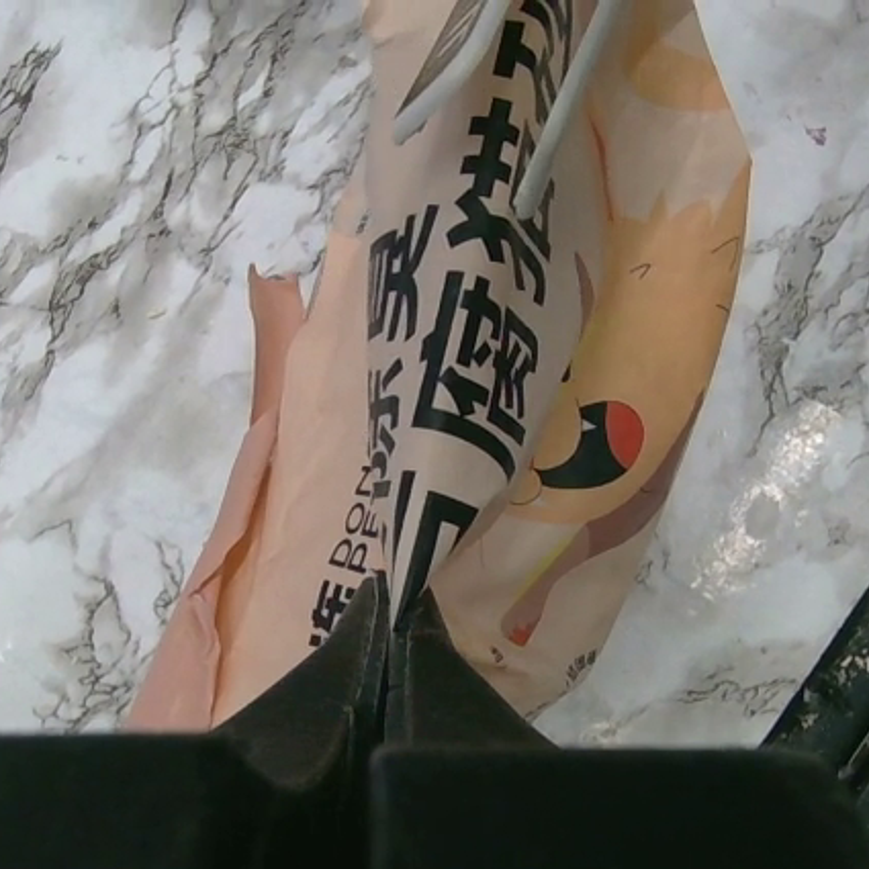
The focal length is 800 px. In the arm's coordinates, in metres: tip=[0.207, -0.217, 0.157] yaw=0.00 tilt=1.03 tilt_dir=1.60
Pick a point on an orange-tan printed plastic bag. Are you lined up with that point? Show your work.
Orange-tan printed plastic bag: pixel (475, 409)
Where the gripper would land if it went straight down: (435, 612)
Error right in the picture ≈ 0.015 m
Error up in the picture ≈ 0.028 m
Picture right, in the arm's axes = (cos(yaw), sin(yaw)) = (cos(0.00), sin(0.00)) = (1.000, 0.000)
Picture up, in the arm's axes = (-sin(yaw), cos(yaw)) = (0.000, 1.000)
Move = error right × picture right + error up × picture up = 0.015 × (1.000, 0.000) + 0.028 × (0.000, 1.000) = (0.015, 0.028) m
New position = tip + move = (0.207, -0.217) + (0.015, 0.028) = (0.222, -0.189) m
Length of the move = √(0.015² + 0.028²) = 0.032 m
Lined up (within 0.02 m)? 0.032 ≥ 0.02, so no
